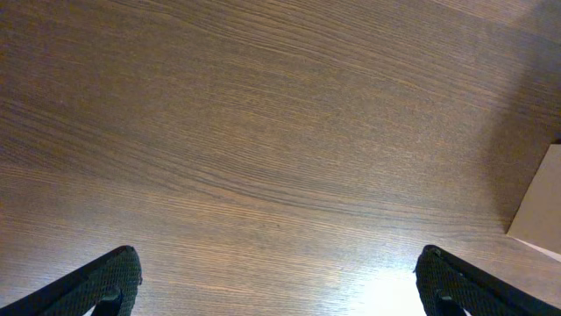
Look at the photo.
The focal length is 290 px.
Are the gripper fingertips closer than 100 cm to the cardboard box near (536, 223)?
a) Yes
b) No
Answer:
a)
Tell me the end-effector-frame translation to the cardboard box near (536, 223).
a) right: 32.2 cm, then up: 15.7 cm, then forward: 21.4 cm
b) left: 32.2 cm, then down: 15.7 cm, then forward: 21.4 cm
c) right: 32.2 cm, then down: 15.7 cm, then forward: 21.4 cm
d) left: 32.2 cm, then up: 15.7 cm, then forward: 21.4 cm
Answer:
c)
